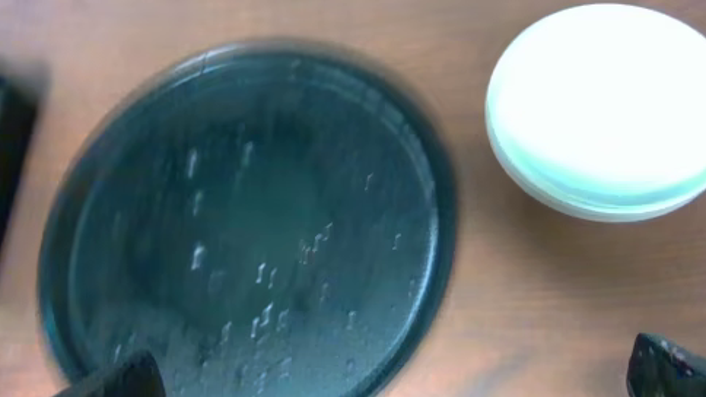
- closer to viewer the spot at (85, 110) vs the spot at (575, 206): The spot at (575, 206)
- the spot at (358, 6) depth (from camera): 486 mm
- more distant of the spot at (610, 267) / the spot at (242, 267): The spot at (242, 267)
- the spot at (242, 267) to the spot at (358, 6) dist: 284 mm
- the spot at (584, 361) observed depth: 323 mm
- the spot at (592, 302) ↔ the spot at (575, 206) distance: 72 mm
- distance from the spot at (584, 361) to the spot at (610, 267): 72 mm
